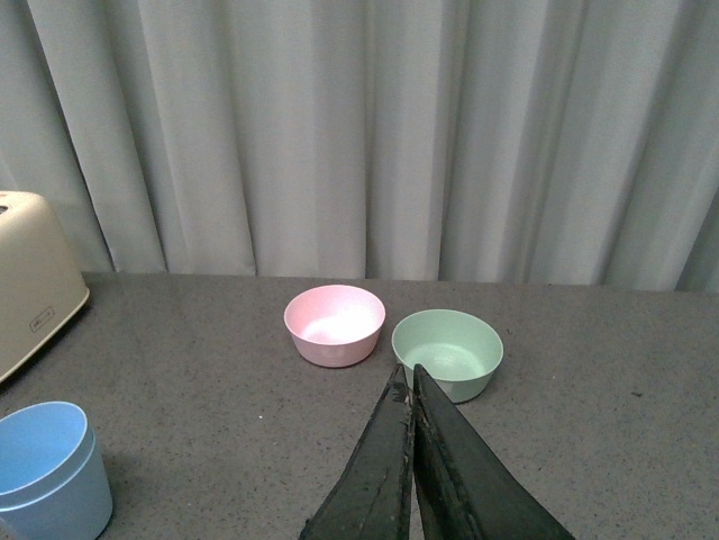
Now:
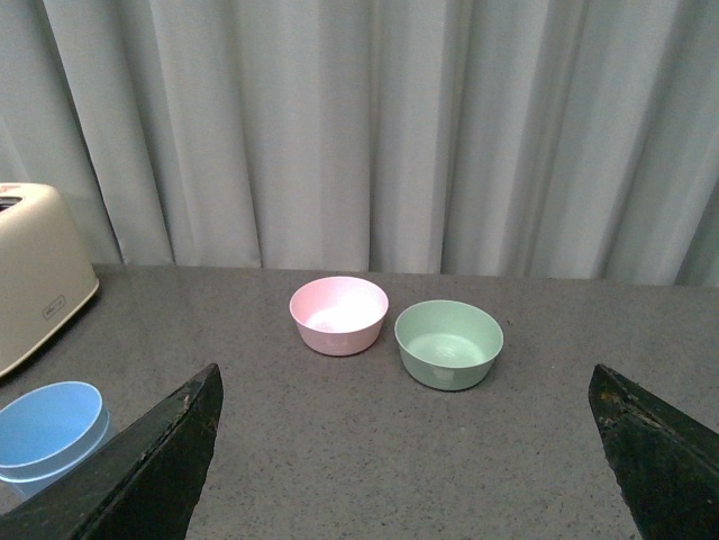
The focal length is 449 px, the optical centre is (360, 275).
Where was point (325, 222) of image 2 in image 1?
[320, 228]
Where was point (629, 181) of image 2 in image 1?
[630, 186]
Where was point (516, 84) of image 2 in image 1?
[514, 88]
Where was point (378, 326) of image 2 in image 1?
[374, 337]
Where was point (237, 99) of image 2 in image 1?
[229, 104]
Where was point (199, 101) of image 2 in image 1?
[190, 107]
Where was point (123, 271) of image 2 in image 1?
[114, 280]
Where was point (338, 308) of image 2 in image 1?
[334, 317]
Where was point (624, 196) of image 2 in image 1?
[624, 201]
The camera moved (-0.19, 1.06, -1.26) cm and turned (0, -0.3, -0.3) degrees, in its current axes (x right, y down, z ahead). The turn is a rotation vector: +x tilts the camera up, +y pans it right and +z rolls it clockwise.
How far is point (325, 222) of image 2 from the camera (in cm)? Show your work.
In image 1: (320, 228)
Lens distortion: small
Without the rotation = (320, 228) rotated by (0, 0.3, 0.3) degrees = (323, 228)
Shift in y = 228 - 222 = 6 px, too small to triangulate
Estimated depth ≈ 65.9 cm
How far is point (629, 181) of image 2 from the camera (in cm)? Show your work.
In image 1: (630, 186)
Lens distortion: small
Without the rotation = (630, 186) rotated by (0, 0.3, 0.3) degrees = (634, 187)
Shift in y = 187 - 181 = 6 px, too small to triangulate
Estimated depth ≈ 62.0 cm
